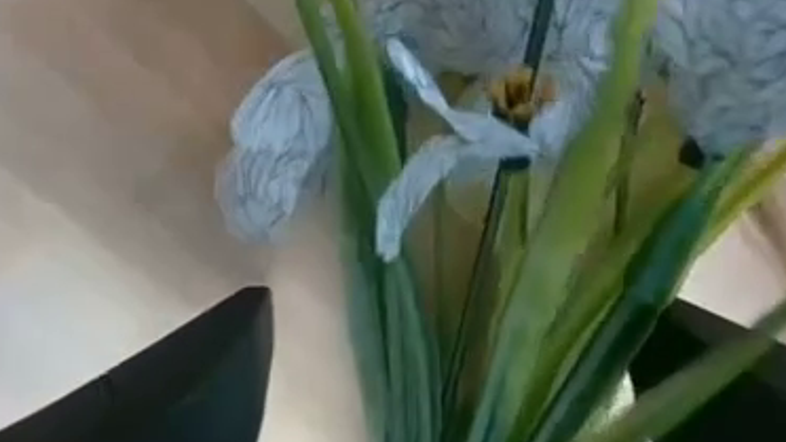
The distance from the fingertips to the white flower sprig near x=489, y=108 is 36 mm.
